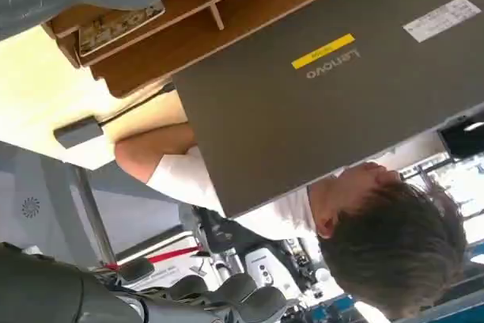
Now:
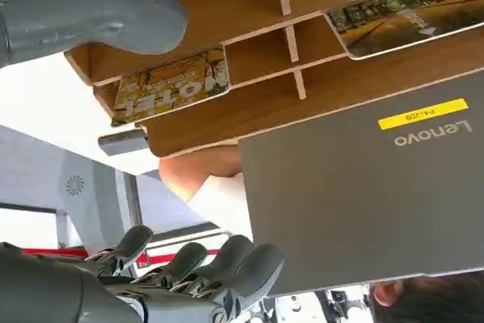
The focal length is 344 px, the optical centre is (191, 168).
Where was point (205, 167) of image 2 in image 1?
[158, 147]
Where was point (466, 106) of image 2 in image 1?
[353, 39]
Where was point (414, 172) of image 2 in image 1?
[325, 95]
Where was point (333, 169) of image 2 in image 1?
[264, 108]
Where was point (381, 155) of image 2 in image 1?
[299, 88]
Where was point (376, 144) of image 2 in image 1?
[294, 80]
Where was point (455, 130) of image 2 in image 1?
[348, 58]
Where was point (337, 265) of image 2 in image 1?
[281, 178]
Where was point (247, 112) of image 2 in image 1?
[182, 49]
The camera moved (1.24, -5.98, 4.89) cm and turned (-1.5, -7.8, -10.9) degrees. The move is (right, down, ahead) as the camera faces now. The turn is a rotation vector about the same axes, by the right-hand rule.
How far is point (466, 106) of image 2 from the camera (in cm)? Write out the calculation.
Match in image 1: (353, 39)
Lens distortion: small
Without the rotation = (353, 39) rotated by (1.5, 7.8, 10.9) degrees = (442, 58)
Disparity in y = 58 - 106 = -48 px
Pixels from centre = 58 - 168 = -110 px
Depth = (focal length * move down - pixels from centre * move ahead) / disparity = (344 * (-5.98) - (-110) * 4.89) / (-48) = (-2057.12 - (-537.9)) / (-48) = -1519.22 / (-48) = 31.7 cm
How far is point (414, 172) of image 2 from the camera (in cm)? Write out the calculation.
Match in image 1: (325, 95)
Lens distortion: small
Without the rotation = (325, 95) rotated by (1.5, 7.8, 10.9) degrees = (396, 114)
Disparity in y = 114 - 172 = -58 px
Pixels from centre = 114 - 168 = -54 px
Depth = (focal length * move down - pixels from centre * move ahead) / disparity = (344 * (-5.98) - (-54) * 4.89) / (-58) = (-2057.12 - (-264.06)) / (-58) = -1793.06 / (-58) = 30.9 cm
